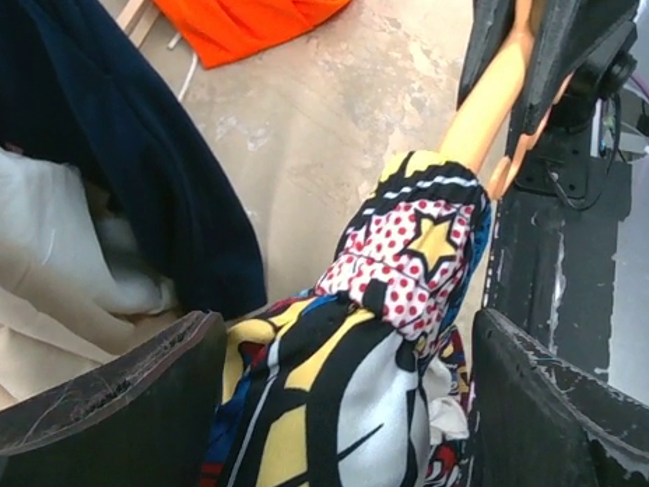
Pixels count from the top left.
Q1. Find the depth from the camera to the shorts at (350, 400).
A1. 0.118 m

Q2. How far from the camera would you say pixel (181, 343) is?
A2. 0.121 m

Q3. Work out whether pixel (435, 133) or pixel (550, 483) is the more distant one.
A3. Pixel (435, 133)

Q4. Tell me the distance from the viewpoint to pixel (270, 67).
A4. 0.649 m

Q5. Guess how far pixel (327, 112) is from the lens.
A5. 0.620 m

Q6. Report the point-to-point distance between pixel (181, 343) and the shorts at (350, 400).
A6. 0.035 m

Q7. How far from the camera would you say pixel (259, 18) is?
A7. 0.634 m

